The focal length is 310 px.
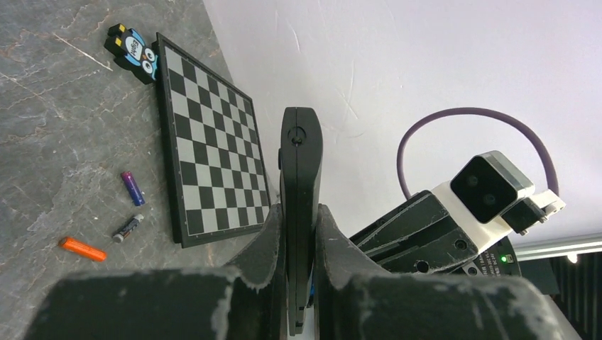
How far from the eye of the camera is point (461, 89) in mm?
675

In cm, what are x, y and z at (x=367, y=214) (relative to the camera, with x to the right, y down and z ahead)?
(16.5, 11.9, 82.6)

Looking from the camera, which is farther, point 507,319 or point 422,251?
point 422,251

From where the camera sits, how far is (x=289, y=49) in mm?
702

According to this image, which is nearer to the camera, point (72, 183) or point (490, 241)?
point (490, 241)

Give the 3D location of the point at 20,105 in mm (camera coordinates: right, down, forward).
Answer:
(-256, -58, 272)

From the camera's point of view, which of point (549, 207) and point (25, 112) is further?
point (25, 112)

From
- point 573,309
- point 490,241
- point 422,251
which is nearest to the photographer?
point 422,251

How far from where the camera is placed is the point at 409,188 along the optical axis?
78.1cm

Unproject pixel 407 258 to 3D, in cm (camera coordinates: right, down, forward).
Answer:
(6.8, 5.9, 20.6)

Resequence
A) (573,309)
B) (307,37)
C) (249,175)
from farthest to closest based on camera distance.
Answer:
(573,309) → (307,37) → (249,175)

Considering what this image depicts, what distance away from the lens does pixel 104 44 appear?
37.5cm

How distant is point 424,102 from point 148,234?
61.3 cm

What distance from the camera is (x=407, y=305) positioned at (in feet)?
0.12

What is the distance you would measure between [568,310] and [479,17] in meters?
3.98

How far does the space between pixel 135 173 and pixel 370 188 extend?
567 millimetres

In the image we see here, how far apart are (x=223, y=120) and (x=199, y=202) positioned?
0.19 metres

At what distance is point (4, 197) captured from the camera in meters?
0.25

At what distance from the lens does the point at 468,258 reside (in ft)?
0.68

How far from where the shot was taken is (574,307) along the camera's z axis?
10.264 feet

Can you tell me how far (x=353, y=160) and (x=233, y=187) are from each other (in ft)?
1.10

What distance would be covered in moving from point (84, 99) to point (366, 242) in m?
0.34

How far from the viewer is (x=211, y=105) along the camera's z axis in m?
0.55
